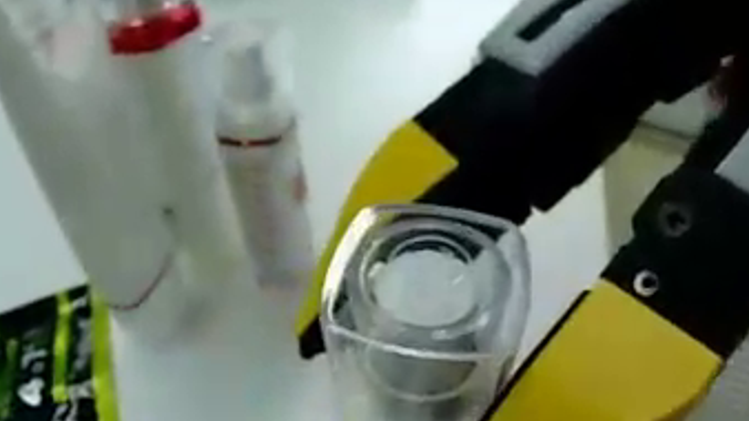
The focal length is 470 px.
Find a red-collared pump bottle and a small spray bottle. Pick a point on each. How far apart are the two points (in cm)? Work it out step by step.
Red-collared pump bottle: at (162, 127), depth ≈ 16.7 cm
Small spray bottle: at (264, 171), depth ≈ 17.2 cm
Difference in the image plane ≈ 4.8 cm
Depth difference = 17.2 - 16.7 = 0.5 cm
Total distance = √(difference in the image plane² + depth difference²) = √(4.8² + 0.5²) = 4.8 cm
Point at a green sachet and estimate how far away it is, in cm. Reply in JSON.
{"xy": [23, 404], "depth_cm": 15.7}
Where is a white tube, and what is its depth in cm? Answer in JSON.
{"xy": [67, 78], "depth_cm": 11.3}
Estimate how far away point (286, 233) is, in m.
0.197
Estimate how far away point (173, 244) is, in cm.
19.3
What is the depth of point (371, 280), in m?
0.071
